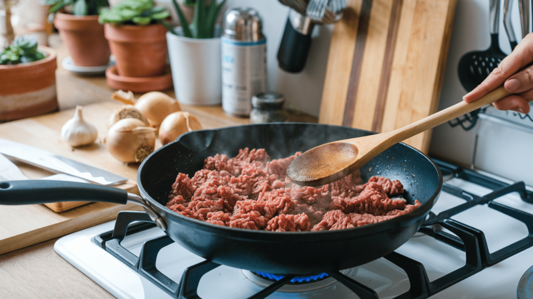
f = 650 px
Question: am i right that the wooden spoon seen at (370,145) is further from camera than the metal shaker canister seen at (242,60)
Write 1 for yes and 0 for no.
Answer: 0

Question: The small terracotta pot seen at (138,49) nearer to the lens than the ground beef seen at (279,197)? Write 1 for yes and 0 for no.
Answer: 0

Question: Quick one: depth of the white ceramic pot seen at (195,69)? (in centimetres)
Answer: 95.3 cm.

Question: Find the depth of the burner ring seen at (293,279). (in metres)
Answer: 0.593 m.

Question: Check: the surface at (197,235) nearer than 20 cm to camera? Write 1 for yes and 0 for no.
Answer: 0

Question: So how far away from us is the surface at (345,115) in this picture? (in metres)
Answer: 0.844 m.

